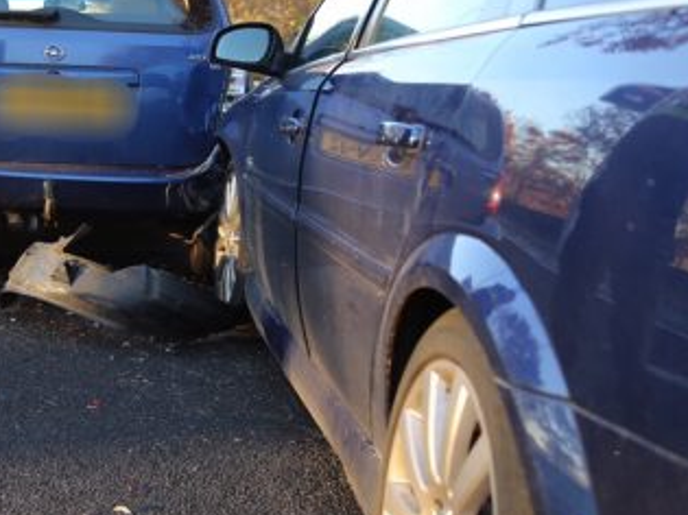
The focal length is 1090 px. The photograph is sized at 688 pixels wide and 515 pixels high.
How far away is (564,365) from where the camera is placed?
4.59 ft

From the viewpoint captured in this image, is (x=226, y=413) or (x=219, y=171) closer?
(x=226, y=413)

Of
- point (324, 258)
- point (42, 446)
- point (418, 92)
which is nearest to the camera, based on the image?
point (418, 92)

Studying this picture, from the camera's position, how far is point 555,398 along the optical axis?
1.40m

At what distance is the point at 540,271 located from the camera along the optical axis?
1483 millimetres

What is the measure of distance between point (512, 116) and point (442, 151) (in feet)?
0.77

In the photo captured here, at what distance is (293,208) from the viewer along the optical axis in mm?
2950

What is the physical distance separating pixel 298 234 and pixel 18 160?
208 centimetres

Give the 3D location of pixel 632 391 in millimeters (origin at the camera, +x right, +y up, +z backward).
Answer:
(313, -149, -1268)

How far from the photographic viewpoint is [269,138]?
344 centimetres

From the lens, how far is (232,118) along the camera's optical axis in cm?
428

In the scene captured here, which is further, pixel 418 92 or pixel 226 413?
pixel 226 413

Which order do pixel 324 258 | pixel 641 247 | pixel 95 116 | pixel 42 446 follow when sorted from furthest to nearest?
pixel 95 116
pixel 42 446
pixel 324 258
pixel 641 247

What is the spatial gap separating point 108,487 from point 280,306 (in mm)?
731

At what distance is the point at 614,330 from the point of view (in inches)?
51.6

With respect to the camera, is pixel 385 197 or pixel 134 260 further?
pixel 134 260

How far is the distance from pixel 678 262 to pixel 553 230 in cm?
26

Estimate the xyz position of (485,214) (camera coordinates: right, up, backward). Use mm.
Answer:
(206, 64, -1676)

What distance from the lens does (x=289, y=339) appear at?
3.02 metres

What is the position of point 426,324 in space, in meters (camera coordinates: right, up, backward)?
(0.14, -0.12, -1.98)

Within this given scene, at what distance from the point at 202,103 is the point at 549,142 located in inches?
131

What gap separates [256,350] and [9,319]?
104 cm

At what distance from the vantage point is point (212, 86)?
476cm
